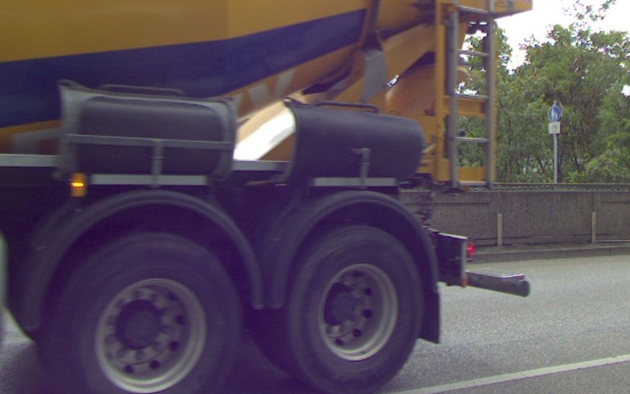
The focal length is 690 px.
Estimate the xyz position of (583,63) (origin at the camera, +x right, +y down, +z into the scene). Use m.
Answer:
(9.90, -4.71, 25.12)

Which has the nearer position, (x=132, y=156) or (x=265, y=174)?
(x=132, y=156)

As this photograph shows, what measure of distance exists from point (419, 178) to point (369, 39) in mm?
1008

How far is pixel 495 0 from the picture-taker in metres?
5.25

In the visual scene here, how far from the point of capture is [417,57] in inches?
218

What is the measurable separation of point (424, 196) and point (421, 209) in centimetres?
56

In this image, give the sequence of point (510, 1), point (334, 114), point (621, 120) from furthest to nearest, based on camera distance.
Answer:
point (621, 120), point (334, 114), point (510, 1)

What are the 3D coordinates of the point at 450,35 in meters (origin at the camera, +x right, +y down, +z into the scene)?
(1.09, -1.25, 5.51)

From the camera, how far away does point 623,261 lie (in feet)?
33.9

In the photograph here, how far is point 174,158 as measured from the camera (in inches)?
159

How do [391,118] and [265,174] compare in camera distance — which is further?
[391,118]

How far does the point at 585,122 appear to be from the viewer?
2798 cm

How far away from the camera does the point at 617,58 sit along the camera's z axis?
88.6ft

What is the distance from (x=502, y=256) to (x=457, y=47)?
1.66 metres

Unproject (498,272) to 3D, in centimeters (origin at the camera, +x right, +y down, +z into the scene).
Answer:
(137, 53, 516)

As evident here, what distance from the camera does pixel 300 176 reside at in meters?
4.36

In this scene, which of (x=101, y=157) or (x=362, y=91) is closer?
(x=101, y=157)

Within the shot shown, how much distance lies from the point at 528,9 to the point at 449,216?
166 cm

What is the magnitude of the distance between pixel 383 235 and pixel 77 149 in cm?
204

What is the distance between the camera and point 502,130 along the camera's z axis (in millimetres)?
5181

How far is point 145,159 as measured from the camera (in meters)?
3.96

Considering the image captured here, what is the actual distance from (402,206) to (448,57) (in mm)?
1432

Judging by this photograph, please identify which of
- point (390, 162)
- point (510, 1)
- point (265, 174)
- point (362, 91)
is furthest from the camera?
point (362, 91)
